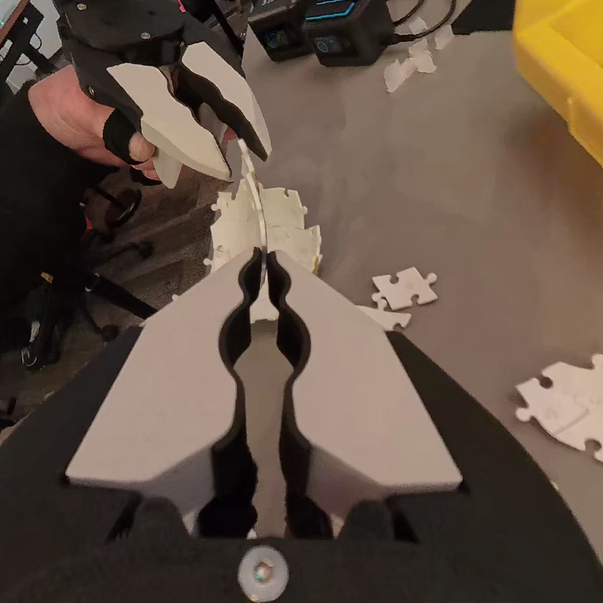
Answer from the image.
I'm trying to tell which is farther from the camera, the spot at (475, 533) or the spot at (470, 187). The spot at (470, 187) is more distant.
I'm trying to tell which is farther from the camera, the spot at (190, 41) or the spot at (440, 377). The spot at (190, 41) is more distant.
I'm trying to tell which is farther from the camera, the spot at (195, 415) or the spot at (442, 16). The spot at (442, 16) is more distant.
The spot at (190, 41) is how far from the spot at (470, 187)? I'd say 20.2 centimeters.
